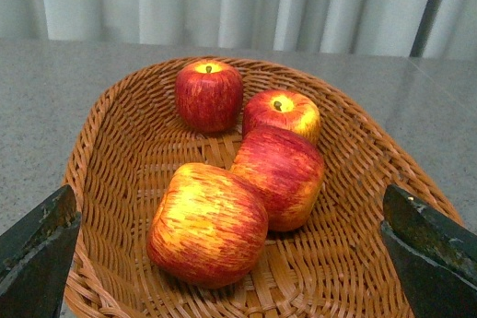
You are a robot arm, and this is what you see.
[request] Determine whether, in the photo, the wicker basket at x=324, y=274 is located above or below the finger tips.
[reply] Below.
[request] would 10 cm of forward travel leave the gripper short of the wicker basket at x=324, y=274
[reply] No.
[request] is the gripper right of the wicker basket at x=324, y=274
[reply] No.
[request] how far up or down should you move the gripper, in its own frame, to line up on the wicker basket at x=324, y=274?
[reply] 14.1 cm down.
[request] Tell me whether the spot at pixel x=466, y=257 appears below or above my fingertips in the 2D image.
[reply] Below.
